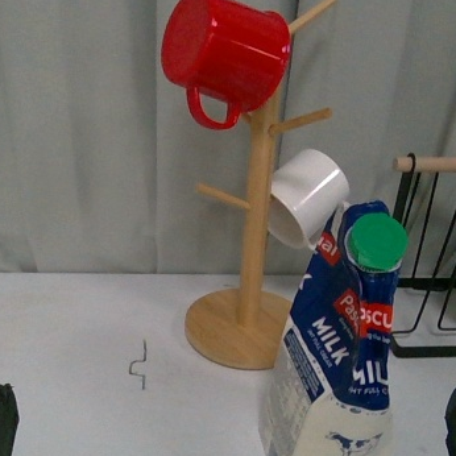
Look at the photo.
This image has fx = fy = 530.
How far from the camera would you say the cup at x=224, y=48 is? Roughly 353 mm.
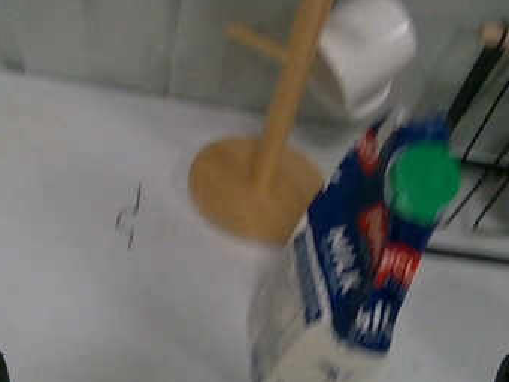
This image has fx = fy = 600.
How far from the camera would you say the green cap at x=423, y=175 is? Roughly 260 mm.
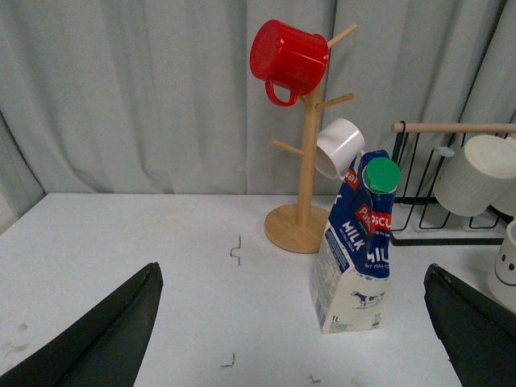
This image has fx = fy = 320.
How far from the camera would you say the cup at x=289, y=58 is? Roughly 354 mm.
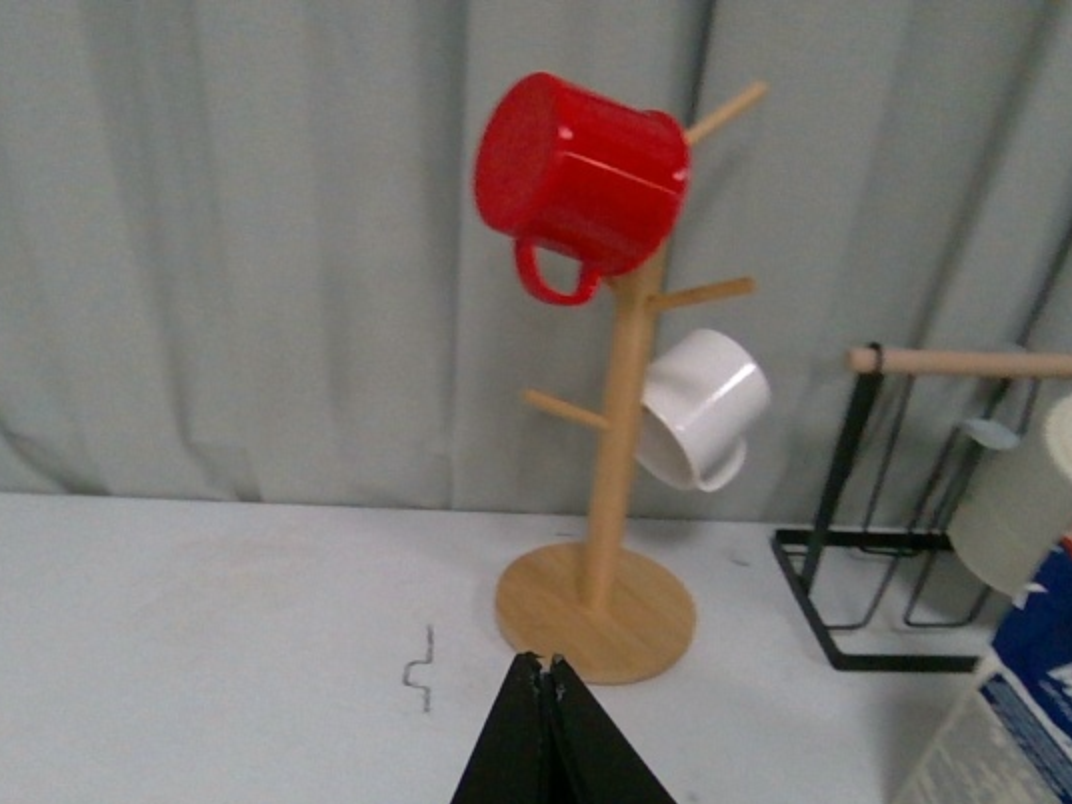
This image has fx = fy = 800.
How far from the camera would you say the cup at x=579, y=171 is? Roughly 320 mm.
